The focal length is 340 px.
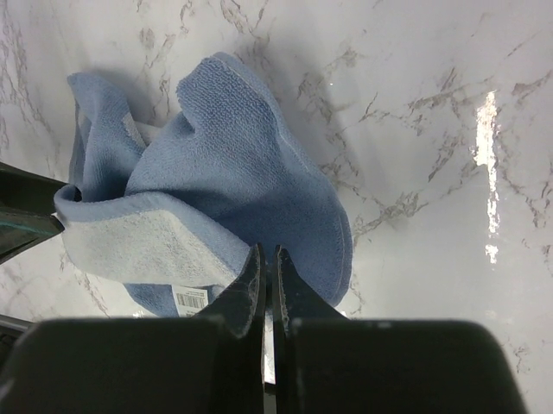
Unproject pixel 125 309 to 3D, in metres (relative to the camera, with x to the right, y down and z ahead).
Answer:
(-0.154, 0.104, 0.345)

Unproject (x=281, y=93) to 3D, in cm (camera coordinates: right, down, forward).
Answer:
(0.4, -6.5, 19.2)

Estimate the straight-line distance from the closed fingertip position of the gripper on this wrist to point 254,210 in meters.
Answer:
0.05

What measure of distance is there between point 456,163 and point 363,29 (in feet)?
0.26

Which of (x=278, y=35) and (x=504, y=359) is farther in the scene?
(x=278, y=35)

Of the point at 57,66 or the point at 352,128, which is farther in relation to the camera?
the point at 57,66

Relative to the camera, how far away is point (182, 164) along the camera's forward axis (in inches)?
7.27

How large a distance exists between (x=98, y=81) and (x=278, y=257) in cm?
18.6

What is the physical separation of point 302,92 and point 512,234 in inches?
5.12

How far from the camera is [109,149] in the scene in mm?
213

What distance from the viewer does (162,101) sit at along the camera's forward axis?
0.23 m

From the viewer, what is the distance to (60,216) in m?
0.23

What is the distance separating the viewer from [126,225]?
0.22 metres

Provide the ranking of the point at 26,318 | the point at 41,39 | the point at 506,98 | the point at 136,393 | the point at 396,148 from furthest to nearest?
the point at 26,318, the point at 41,39, the point at 396,148, the point at 506,98, the point at 136,393

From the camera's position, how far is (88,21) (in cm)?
23.3

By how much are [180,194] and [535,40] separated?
7.21 inches

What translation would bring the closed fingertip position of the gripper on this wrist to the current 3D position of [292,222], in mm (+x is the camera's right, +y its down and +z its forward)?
(11, -13, 34)

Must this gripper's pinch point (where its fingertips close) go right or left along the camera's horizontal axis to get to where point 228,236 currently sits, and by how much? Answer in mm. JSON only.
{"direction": "left", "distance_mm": 22}

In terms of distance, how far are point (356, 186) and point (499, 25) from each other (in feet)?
0.32

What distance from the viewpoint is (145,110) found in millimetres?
239

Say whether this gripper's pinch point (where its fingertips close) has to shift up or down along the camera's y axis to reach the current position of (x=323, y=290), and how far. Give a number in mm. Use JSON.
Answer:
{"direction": "down", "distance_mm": 21}

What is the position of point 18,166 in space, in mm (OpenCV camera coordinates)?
(-259, -42, 337)

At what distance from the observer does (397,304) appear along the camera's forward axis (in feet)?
0.68

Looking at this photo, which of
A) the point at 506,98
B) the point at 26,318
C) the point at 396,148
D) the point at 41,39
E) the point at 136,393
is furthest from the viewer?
the point at 26,318

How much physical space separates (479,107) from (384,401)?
0.16 m

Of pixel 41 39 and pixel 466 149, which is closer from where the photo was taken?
pixel 466 149

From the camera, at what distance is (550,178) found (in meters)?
0.15
